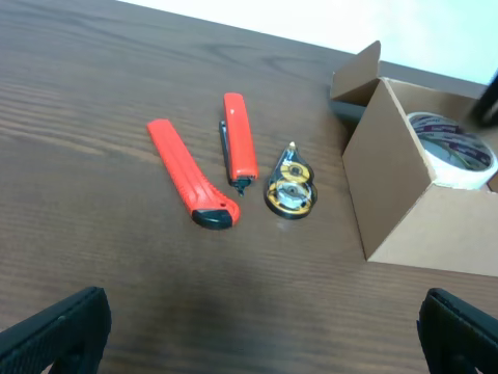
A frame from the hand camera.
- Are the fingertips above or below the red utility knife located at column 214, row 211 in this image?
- below
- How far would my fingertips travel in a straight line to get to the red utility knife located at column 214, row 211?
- 17.4 centimetres
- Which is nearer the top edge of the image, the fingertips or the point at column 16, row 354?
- the fingertips
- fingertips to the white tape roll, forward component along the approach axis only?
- 21.1 centimetres
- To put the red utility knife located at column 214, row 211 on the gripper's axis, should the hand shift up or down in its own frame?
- down
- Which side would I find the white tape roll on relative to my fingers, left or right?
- right
